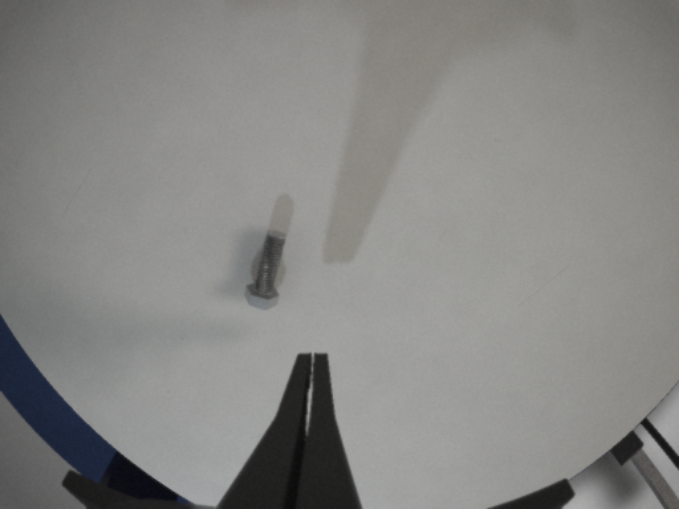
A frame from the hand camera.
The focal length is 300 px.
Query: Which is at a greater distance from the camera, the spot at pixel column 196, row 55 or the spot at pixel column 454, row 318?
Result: The spot at pixel column 454, row 318.
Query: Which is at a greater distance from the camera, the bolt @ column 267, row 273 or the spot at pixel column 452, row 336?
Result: The spot at pixel column 452, row 336.
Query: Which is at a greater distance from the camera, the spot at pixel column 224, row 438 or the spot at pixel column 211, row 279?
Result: The spot at pixel column 224, row 438.
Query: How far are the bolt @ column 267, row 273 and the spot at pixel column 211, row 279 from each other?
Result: 3.1 cm.
